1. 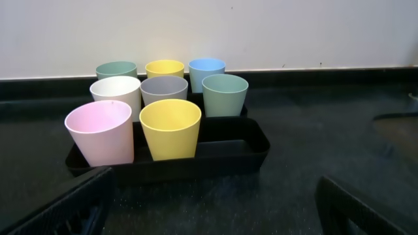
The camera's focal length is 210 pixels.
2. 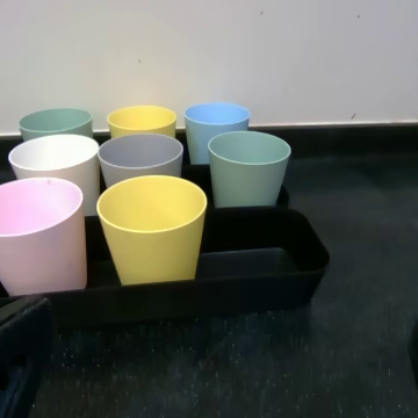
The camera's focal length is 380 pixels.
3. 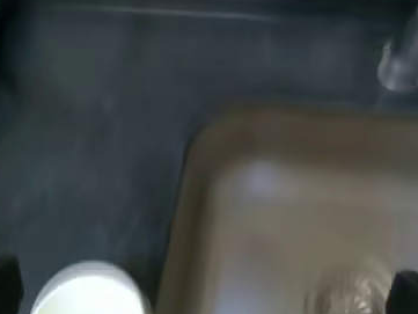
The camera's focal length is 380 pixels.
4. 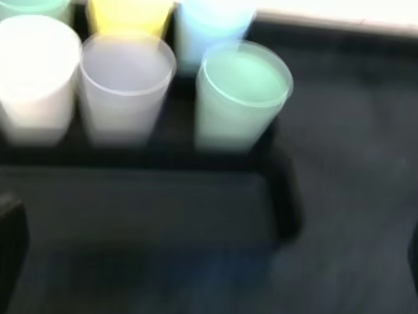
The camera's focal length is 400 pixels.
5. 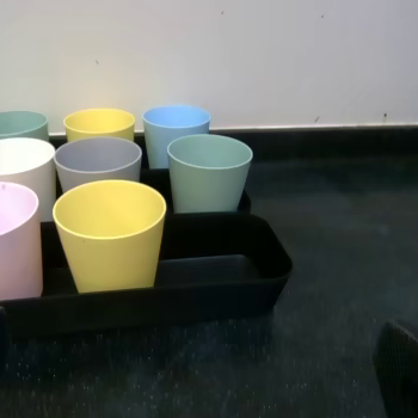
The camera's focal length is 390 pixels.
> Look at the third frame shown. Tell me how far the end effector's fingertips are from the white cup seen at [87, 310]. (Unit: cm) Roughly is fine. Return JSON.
{"value_cm": 18}
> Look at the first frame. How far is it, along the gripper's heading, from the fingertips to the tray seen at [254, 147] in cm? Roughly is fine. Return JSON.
{"value_cm": 21}
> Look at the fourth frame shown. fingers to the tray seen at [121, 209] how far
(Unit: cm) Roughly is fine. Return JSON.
{"value_cm": 25}
